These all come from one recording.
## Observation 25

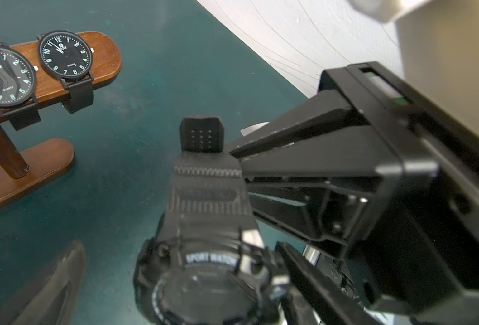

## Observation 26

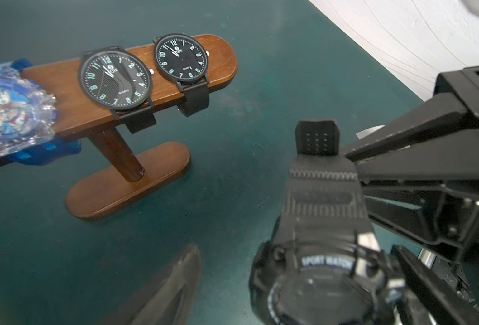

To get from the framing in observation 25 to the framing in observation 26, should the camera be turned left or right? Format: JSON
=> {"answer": "left"}
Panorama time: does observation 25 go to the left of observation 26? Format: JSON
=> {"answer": "no"}
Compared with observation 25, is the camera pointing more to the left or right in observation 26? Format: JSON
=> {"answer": "left"}
